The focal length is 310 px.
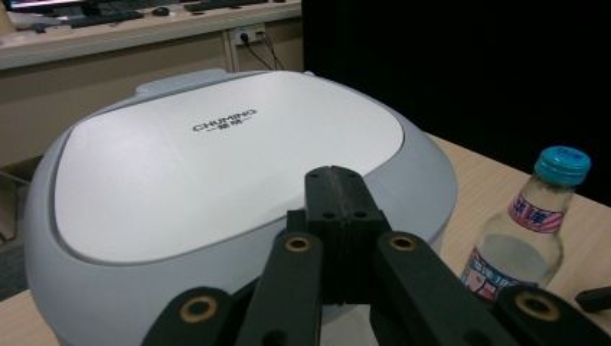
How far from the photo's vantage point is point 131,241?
0.106 meters

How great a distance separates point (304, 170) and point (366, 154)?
0.096 feet

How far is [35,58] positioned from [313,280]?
1.470 m

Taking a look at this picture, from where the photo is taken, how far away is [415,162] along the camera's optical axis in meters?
0.139

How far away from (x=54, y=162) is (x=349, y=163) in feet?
0.470

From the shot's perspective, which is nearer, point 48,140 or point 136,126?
point 136,126

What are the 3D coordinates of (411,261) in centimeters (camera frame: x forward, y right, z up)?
(6.5, 2.2, -1.8)

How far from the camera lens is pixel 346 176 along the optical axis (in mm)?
100

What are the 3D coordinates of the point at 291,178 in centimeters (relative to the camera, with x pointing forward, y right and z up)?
(11.8, -0.5, -0.2)

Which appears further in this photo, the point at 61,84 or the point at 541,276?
the point at 61,84

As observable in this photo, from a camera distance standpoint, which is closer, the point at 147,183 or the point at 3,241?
the point at 147,183

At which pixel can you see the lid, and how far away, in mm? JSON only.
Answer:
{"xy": [222, 166], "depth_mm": 131}

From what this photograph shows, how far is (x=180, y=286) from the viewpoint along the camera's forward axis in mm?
78

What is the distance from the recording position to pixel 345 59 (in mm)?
1226

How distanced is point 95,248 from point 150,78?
150.3 cm

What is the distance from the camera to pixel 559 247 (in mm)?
242

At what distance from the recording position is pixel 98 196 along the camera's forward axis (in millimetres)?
115

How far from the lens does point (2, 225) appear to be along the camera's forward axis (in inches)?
51.16
